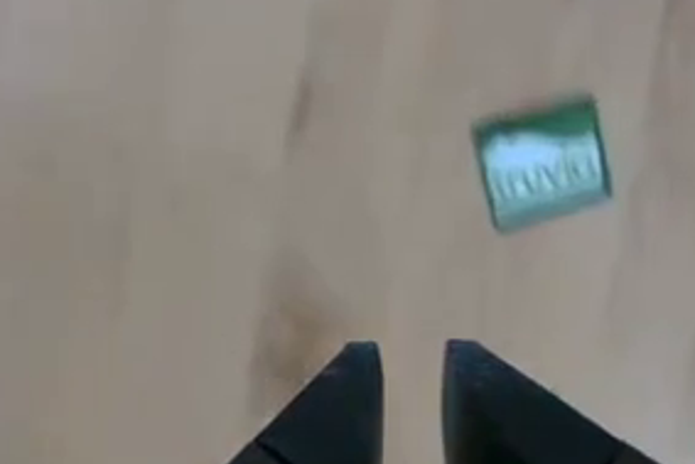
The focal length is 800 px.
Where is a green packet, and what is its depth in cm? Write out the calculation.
Location: (539, 170)
Edges: (531, 110), (556, 215)
Span in pixels = √((556 - 531)² + (215 - 110)²) = 108 px
Actual span ≈ 4.1 cm
Distance from the camera = focal length × actual span / span in pixels = 800 × 4.1 / 108 = 30.4 cm
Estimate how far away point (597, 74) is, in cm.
30.0
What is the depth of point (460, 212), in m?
0.290
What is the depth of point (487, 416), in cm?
8.1
